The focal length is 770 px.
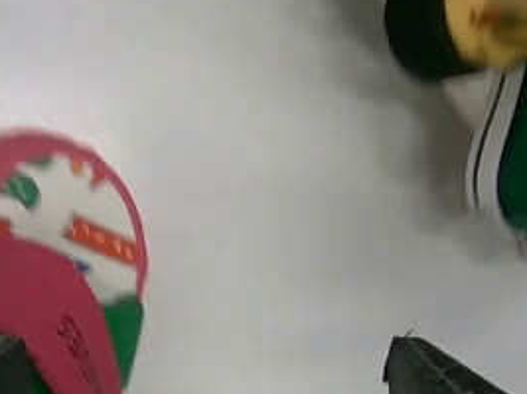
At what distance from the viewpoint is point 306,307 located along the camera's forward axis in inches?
19.30

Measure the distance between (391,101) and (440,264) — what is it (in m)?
0.133

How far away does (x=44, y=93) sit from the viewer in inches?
14.48

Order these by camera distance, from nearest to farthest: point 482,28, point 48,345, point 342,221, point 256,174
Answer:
point 48,345
point 482,28
point 256,174
point 342,221

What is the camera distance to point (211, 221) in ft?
1.435

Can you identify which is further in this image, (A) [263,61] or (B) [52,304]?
(A) [263,61]

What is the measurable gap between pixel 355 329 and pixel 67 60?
0.266 metres

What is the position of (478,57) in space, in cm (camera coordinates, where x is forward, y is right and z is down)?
(41.1, 11.1, -7.1)

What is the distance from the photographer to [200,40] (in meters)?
0.429

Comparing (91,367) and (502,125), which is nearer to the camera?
(91,367)

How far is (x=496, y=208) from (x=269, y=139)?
5.63 inches

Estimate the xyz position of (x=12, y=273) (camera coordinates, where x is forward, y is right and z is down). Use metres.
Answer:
(0.290, -0.096, 0.029)

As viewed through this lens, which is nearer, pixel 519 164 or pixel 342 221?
pixel 519 164

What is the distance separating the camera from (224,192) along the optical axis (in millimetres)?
442

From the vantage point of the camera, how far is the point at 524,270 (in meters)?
0.666

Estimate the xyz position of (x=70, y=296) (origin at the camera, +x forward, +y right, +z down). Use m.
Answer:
(0.291, -0.074, 0.038)

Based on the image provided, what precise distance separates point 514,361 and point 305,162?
30.8 cm

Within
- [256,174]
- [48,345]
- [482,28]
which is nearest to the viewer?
[48,345]

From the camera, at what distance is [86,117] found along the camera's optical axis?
1.255ft

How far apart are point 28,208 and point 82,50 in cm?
9.4

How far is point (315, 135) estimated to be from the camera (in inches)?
19.27

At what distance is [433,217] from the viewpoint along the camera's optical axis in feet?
1.889

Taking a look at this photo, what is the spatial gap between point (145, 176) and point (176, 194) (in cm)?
2.2
